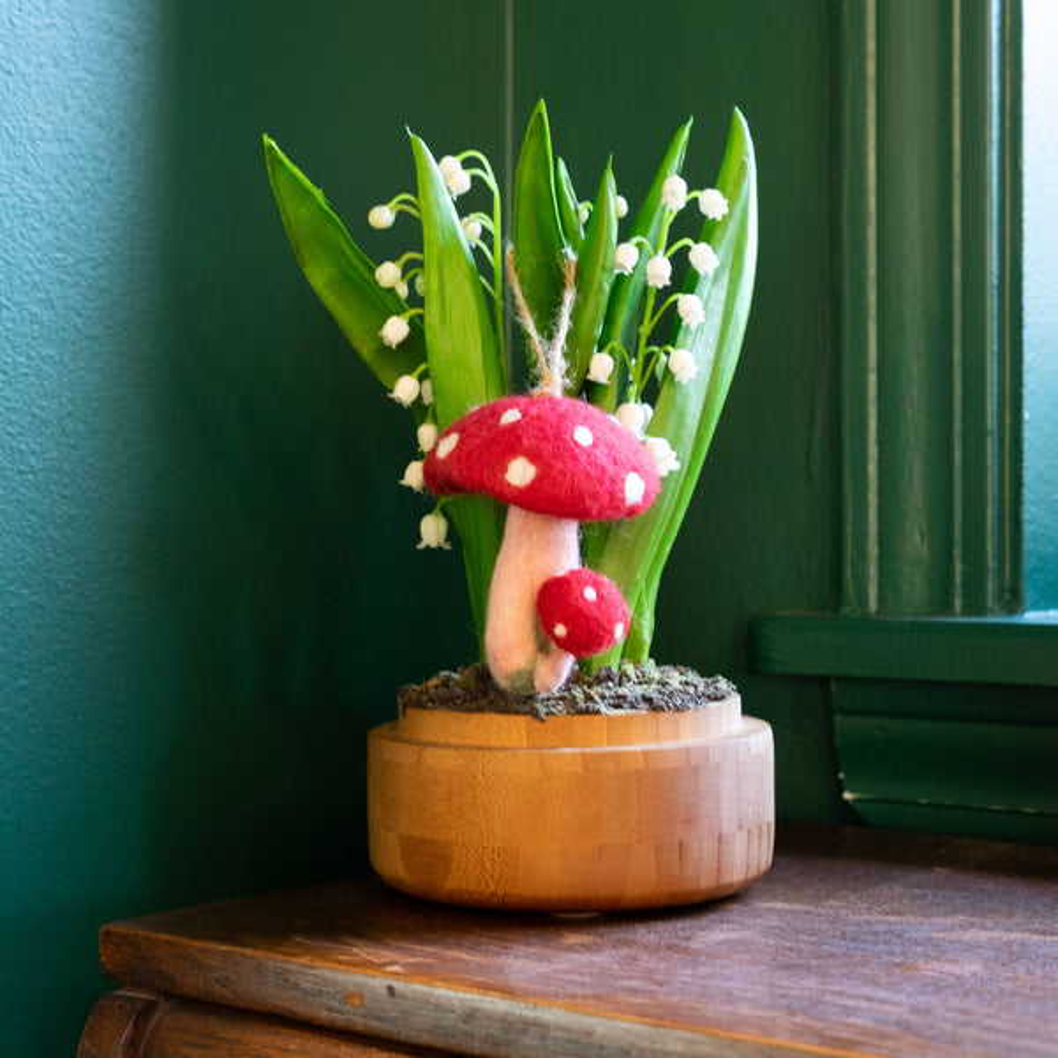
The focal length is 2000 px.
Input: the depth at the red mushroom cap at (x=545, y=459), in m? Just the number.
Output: 0.562
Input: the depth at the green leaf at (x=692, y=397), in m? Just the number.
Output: 0.641
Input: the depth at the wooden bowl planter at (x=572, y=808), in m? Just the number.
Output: 0.572
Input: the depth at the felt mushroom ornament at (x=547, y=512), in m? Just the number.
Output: 0.567
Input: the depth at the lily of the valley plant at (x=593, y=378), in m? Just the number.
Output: 0.629
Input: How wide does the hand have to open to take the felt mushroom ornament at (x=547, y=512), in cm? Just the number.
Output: 6.4
